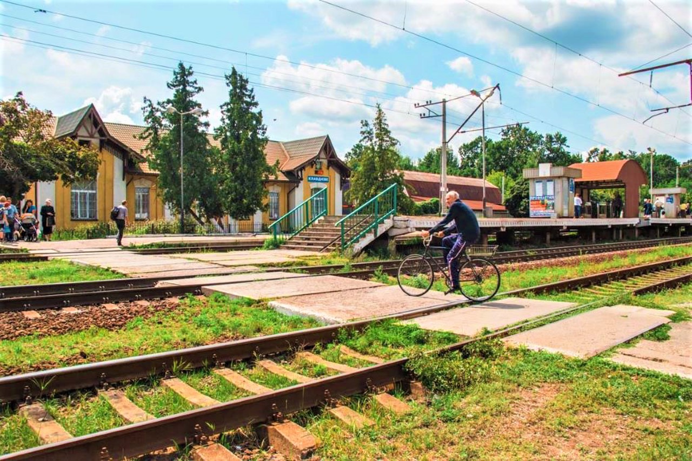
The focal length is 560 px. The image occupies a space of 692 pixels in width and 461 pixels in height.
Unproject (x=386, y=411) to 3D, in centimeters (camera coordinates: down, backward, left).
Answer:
(144, -443, -32)

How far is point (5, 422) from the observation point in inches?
160

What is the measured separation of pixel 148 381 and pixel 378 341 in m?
2.60

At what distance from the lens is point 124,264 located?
14703mm

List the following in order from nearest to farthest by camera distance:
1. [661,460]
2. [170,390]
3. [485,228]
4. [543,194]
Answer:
[661,460]
[170,390]
[485,228]
[543,194]

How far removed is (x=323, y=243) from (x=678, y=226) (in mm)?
36366

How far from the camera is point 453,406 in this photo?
177 inches

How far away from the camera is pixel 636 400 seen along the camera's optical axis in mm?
4535

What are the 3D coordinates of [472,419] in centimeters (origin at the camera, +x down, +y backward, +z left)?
(142, -420, -95)

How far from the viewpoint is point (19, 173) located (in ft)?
82.1

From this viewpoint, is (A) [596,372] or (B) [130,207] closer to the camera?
(A) [596,372]

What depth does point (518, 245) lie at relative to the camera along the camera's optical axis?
25.2 meters

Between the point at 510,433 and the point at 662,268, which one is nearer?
the point at 510,433

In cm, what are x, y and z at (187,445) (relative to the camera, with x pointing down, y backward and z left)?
(143, -371, 105)

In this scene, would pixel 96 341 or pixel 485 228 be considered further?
pixel 485 228

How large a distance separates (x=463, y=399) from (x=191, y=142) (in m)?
30.5

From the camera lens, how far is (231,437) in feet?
13.0

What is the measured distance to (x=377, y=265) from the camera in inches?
601

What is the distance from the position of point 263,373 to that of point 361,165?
3183cm

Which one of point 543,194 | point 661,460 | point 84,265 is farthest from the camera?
point 543,194

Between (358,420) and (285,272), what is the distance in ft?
29.8

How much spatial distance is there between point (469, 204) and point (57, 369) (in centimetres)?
5655

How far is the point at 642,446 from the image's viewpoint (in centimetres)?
373
